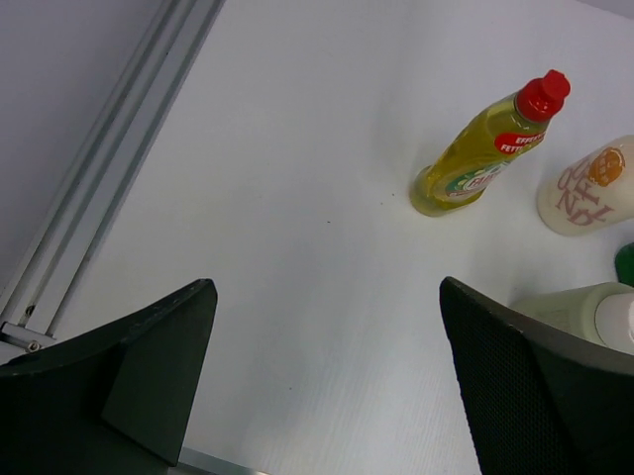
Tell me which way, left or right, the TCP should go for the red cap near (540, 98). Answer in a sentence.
The red cap near (540, 98) lies to the gripper's right.
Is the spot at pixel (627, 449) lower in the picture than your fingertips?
Yes.
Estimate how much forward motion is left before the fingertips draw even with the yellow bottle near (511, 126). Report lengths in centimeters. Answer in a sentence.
The forward offset of the yellow bottle near (511, 126) from the gripper's fingertips along the gripper's axis is 16.8 cm.
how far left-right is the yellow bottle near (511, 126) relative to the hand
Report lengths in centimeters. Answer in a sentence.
The lateral move that lines the hand up with the yellow bottle near (511, 126) is 13.9 cm right.
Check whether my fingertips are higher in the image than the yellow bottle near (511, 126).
No.
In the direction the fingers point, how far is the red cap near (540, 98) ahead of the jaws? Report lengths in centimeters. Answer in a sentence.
Projected onto the approach axis, the distance from the fingertips to the red cap near (540, 98) comes to 16.4 cm.
